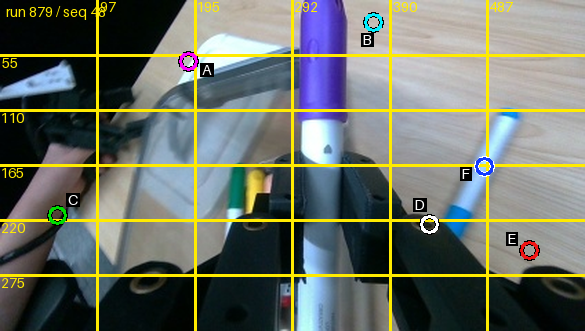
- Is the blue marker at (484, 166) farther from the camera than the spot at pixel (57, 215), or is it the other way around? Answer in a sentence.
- Depth comparison of the blue marker at (484, 166) and the spot at pixel (57, 215): the farther is the spot at pixel (57, 215).
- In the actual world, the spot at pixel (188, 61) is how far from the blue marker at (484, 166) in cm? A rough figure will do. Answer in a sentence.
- The estimated distance from the blue marker at (484, 166) to the spot at pixel (188, 61) is 41 cm.
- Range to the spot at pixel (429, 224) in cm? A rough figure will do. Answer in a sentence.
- Measured from the camera, the spot at pixel (429, 224) is 7 cm away.
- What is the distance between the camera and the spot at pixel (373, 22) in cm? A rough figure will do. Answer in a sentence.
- Along the camera's viewing axis, the spot at pixel (373, 22) is 33 cm out.
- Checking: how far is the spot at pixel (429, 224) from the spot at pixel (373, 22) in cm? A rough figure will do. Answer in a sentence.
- The vector from the spot at pixel (429, 224) to the spot at pixel (373, 22) has a length of 32 cm.
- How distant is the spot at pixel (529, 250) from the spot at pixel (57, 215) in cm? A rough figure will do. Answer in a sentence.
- Measured in 3D, the distance from the spot at pixel (57, 215) to the spot at pixel (529, 250) is 56 cm.
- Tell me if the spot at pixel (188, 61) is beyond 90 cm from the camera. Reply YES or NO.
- NO
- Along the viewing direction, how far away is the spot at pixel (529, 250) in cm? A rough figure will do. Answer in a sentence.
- Along the camera's viewing axis, the spot at pixel (529, 250) is 21 cm out.
